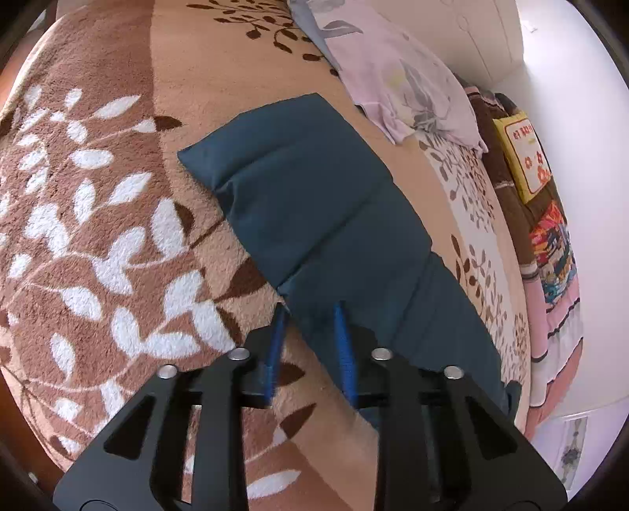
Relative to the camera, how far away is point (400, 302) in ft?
0.49

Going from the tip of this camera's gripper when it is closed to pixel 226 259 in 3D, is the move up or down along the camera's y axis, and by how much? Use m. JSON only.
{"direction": "up", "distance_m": 0.030}

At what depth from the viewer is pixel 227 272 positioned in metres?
0.12

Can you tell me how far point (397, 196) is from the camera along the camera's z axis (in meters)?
0.18

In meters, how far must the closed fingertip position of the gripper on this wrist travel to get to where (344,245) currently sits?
0.04

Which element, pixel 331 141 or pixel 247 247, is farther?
pixel 331 141

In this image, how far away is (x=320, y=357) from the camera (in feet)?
0.41

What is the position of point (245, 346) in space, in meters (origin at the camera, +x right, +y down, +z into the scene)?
(-0.025, 0.037, 0.086)

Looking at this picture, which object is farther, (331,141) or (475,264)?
(475,264)

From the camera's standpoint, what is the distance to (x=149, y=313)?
0.294ft

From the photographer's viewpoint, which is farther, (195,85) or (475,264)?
(475,264)

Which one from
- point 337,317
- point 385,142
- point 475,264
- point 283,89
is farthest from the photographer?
point 475,264

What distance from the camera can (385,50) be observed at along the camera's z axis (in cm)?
21.2

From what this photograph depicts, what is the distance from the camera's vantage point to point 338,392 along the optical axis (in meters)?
0.13

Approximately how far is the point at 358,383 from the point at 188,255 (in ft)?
0.31

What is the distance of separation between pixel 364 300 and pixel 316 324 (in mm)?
33

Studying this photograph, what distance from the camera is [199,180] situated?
0.12m

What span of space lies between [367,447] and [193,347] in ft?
0.47

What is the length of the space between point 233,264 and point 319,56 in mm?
275

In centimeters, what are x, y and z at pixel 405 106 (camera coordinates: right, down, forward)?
(12.7, -19.5, 26.3)

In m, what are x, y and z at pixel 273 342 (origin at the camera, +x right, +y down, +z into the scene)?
(-0.015, 0.036, 0.089)

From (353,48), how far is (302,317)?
0.956 ft

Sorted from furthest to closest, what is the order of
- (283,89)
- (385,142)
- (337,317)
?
(385,142)
(283,89)
(337,317)

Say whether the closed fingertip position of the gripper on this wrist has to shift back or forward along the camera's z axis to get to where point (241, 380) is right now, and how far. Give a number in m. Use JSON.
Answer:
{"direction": "back", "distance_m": 0.060}

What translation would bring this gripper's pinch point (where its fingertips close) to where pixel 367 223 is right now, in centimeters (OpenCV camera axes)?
(3.6, -5.2, 1.9)

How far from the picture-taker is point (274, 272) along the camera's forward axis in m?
0.12

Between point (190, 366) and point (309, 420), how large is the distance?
2.95 inches
